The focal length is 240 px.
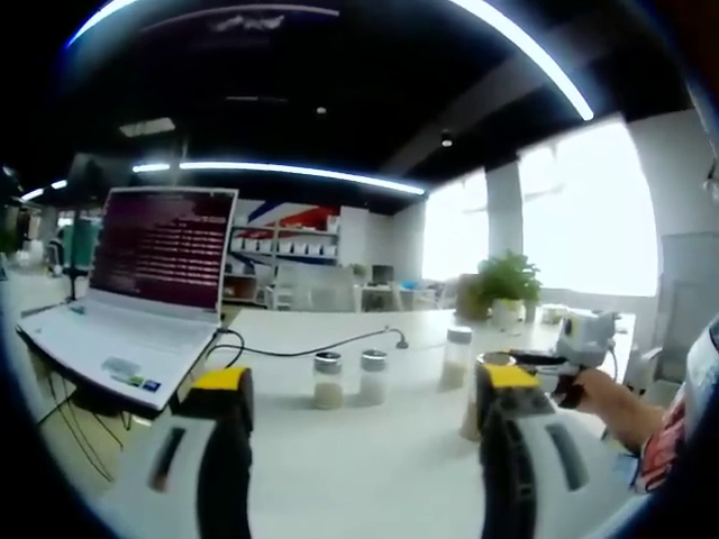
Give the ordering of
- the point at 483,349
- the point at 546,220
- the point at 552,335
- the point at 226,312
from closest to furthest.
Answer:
the point at 483,349 < the point at 552,335 < the point at 546,220 < the point at 226,312

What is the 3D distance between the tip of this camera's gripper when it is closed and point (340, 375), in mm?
254

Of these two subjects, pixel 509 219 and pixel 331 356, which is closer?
pixel 331 356

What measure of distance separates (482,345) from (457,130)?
266.1 cm

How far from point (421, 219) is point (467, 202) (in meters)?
1.32

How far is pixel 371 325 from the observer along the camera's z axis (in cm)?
97.5

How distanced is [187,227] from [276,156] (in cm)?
369.0

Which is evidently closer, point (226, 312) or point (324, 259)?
point (226, 312)

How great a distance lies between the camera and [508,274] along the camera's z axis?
37.88 inches

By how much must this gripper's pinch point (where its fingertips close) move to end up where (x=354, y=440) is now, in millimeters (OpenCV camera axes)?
(-12, 182, 127)

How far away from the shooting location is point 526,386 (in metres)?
0.07

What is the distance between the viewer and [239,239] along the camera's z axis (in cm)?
453.6

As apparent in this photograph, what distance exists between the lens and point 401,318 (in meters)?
1.16

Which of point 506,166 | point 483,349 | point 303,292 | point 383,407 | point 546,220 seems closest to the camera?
point 383,407

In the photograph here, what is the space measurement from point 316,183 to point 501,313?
4.64 metres

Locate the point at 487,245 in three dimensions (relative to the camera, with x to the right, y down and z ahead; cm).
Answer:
(170.2, -30.5, 296.1)

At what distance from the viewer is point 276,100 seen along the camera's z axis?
1.049ft

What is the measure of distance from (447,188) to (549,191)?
2104 millimetres

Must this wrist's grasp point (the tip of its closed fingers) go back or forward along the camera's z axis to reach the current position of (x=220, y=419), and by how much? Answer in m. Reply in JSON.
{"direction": "back", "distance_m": 0.068}

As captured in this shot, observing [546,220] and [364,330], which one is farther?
[546,220]

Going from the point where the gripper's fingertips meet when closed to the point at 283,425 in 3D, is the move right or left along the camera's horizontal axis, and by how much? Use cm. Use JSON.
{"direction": "left", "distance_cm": 11.4}

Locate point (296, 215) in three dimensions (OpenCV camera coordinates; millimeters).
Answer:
(-1579, -1187, 5090)

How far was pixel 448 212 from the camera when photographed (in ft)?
12.72

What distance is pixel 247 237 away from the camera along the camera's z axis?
181.98 inches

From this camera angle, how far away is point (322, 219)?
527.8cm

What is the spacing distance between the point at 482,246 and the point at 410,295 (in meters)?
1.30

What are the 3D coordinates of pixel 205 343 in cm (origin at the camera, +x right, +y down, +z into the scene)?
(-21.8, 10.3, 25.2)
